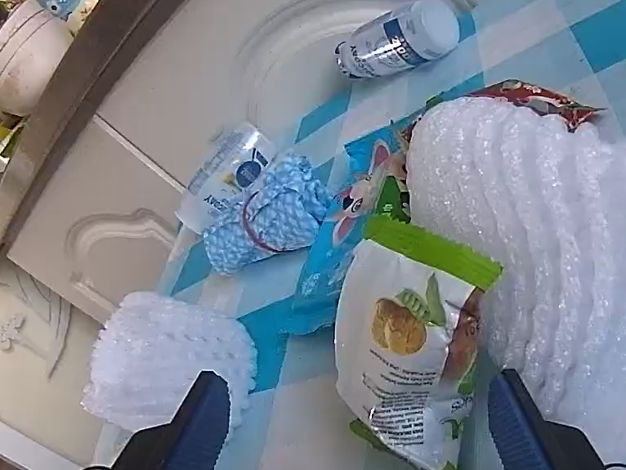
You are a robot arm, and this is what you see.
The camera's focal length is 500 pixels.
### Compared with panning right, does panning the camera left carry more or less chance of the packet near x=411, y=292 blocking the middle of the view? Format: JSON
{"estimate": "less"}

### Someone sees this photo reflected in a mirror. Which half, left or right, should they look at to find the packet near x=411, y=292? Format: JSON
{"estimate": "left"}

